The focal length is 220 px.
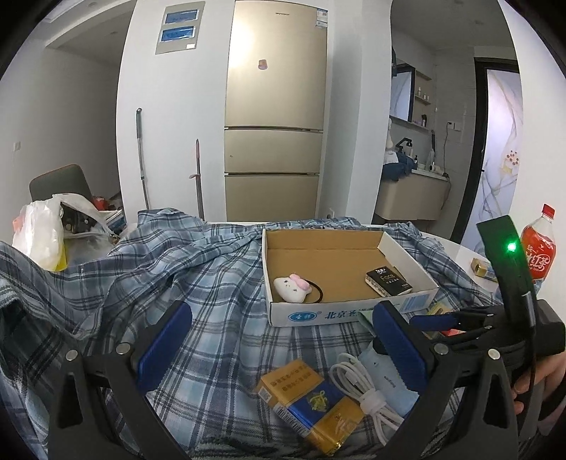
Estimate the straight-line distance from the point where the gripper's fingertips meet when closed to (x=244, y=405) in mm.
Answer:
111

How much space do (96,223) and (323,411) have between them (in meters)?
0.45

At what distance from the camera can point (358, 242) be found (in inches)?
15.97

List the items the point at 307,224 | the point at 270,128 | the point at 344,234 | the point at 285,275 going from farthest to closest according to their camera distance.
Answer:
the point at 270,128 > the point at 307,224 > the point at 344,234 > the point at 285,275

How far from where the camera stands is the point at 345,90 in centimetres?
122.0

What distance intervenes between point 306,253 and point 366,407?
0.28 m

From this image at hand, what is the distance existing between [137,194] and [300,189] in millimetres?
1300

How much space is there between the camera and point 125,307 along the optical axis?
0.679 feet

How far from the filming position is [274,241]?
15.18 inches

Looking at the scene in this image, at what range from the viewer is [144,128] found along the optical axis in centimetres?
123.3

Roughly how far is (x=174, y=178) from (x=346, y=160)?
126.7 centimetres

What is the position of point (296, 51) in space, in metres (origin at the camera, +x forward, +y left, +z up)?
(0.823, -0.069, 0.980)

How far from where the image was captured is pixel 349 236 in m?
0.40

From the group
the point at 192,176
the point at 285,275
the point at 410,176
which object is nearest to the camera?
the point at 285,275

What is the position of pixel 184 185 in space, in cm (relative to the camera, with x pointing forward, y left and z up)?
(151.7, 76.0, 40.5)

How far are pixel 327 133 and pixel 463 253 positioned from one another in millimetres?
1449

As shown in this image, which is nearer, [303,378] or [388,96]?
[303,378]

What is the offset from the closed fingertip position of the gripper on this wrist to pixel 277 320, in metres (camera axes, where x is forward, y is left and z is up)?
(0.098, 0.005, -0.055)

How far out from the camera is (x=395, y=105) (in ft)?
5.38

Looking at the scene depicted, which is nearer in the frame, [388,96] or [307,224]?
[307,224]

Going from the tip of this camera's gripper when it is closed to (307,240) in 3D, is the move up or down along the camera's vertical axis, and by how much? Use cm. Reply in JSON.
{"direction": "up", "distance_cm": 3.2}

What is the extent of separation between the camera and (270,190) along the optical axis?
1.18 m

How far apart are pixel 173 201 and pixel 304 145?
1100 millimetres

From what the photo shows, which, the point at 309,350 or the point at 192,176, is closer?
the point at 309,350

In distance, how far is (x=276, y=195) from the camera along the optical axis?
47.10 inches

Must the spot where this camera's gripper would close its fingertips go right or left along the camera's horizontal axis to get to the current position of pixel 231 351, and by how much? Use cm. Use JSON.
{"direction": "left", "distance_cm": 5.0}

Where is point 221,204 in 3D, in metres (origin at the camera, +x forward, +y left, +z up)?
(1.649, 0.485, 0.269)
